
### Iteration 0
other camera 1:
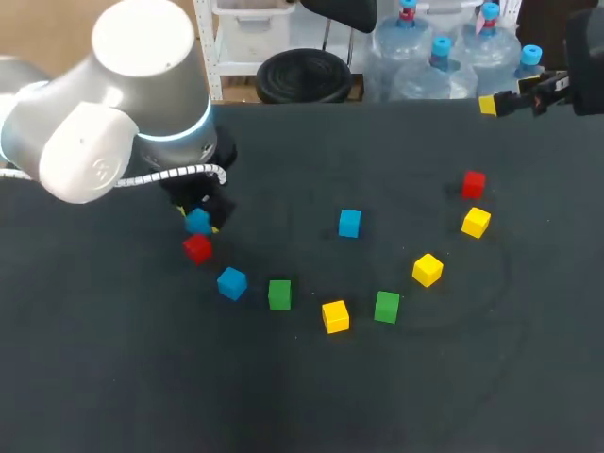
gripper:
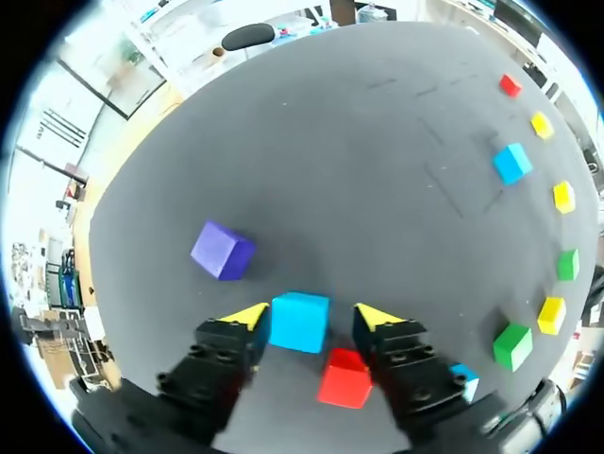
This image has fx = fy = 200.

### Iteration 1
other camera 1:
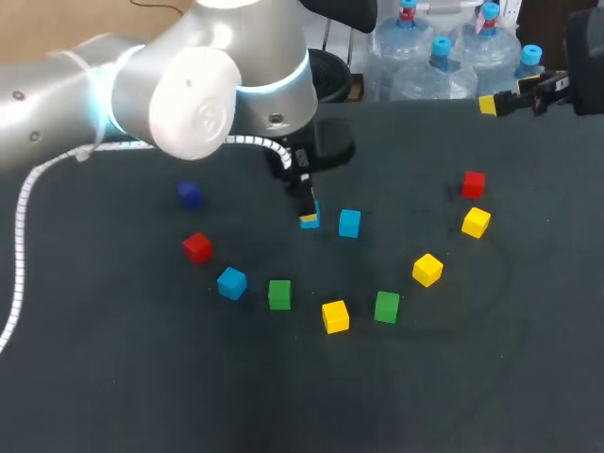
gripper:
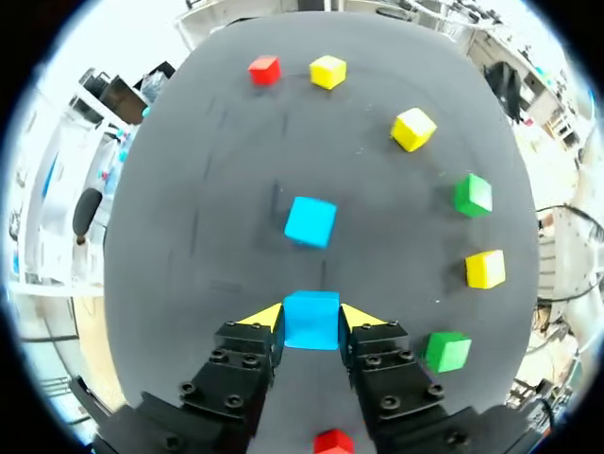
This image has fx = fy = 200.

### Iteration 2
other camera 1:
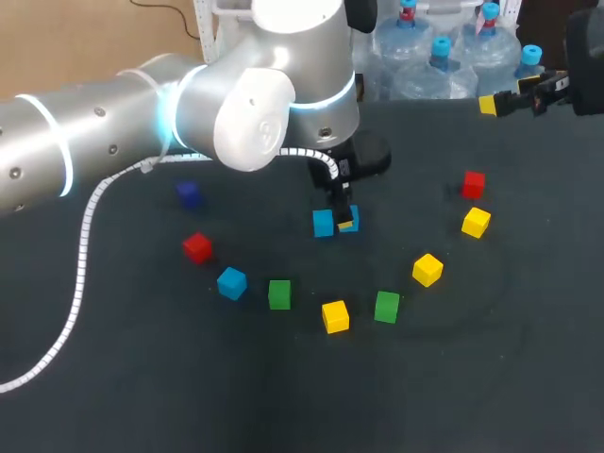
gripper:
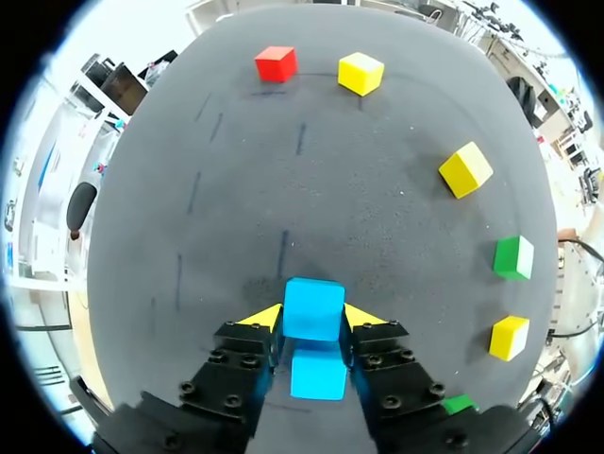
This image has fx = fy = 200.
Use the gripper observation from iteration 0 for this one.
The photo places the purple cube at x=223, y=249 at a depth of 12 centimeters.
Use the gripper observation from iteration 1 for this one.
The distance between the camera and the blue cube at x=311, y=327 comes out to 10 centimeters.
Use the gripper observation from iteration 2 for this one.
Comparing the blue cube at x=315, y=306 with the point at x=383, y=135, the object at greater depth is the point at x=383, y=135.
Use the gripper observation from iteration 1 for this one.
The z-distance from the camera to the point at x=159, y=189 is 19 centimeters.
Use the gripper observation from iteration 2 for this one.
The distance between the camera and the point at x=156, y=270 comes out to 13 centimeters.
